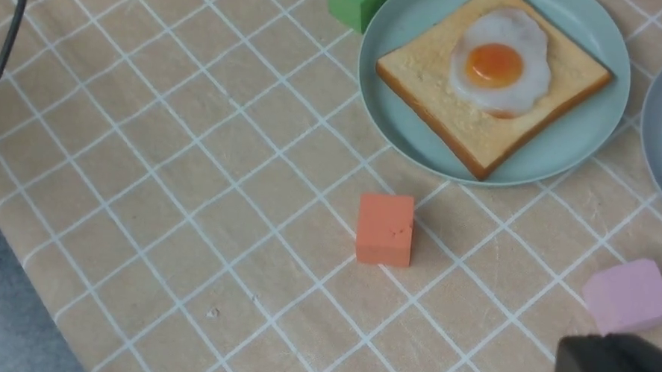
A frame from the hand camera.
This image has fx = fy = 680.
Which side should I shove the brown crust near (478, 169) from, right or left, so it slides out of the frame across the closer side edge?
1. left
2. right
1
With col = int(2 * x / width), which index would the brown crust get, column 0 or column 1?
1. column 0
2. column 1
2
